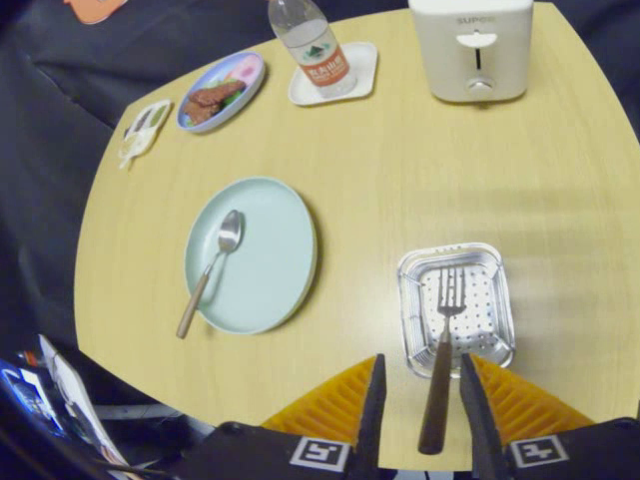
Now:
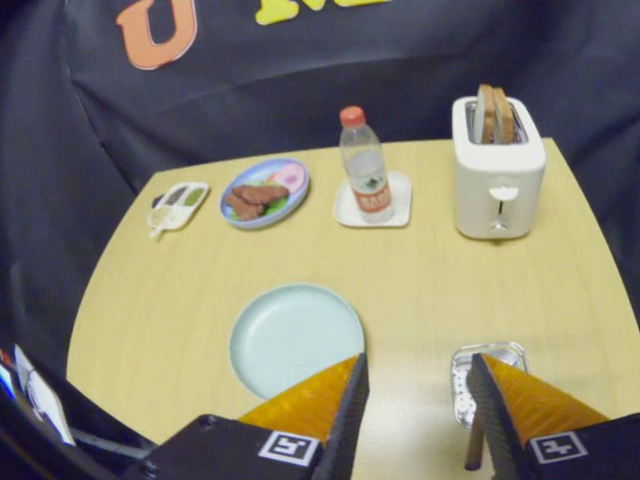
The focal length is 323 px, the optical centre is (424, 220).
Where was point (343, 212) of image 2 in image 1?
[300, 91]
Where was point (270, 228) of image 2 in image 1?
[224, 125]
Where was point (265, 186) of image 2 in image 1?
[220, 85]
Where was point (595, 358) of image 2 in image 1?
[609, 263]
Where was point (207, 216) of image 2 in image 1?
[168, 130]
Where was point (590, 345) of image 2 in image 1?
[603, 244]
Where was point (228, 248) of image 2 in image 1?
[186, 158]
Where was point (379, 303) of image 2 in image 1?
[336, 190]
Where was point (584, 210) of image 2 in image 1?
[592, 76]
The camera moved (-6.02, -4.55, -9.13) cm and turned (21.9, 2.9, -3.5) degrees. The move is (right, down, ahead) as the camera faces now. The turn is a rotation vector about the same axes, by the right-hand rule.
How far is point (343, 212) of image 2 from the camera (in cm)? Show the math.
Match in image 1: (300, 91)
Lens distortion: too large to triangulate
Depth ~ 57.8 cm
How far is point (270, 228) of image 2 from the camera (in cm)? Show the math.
Match in image 1: (224, 125)
Lens distortion: too large to triangulate
Depth ~ 57.1 cm
